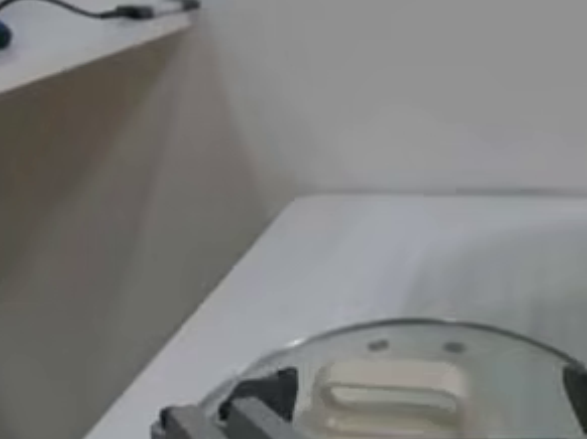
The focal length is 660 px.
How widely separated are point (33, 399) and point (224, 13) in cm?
69.0

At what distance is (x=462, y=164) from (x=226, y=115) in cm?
26.9

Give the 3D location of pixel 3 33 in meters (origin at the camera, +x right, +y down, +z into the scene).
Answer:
(-0.230, -0.150, 0.575)

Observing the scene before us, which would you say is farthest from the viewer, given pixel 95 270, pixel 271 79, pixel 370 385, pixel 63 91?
pixel 95 270

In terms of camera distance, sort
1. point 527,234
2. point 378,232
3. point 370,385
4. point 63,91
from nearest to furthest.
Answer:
point 370,385, point 527,234, point 378,232, point 63,91

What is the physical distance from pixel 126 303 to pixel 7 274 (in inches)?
7.16

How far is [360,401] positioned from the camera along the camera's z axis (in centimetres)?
34.8

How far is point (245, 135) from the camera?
0.77m

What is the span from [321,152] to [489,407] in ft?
1.33

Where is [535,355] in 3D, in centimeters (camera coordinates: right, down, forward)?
(16.3, 9.2, 42.5)

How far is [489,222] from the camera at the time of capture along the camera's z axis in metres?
0.63

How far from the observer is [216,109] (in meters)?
0.77

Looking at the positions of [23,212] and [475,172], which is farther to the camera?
[23,212]

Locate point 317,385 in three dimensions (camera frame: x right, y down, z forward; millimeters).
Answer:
(14, 89, 355)

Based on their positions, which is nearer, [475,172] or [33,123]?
[475,172]

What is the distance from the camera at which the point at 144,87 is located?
30.94 inches

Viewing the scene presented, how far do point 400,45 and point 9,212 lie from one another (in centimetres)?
57.3

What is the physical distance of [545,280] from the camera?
20.32 inches

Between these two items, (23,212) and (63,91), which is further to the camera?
(23,212)

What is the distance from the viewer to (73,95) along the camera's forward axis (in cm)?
82.3

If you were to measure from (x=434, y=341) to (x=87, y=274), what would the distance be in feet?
1.97

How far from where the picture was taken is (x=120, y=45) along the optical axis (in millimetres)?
620

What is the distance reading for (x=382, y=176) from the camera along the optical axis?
726 mm
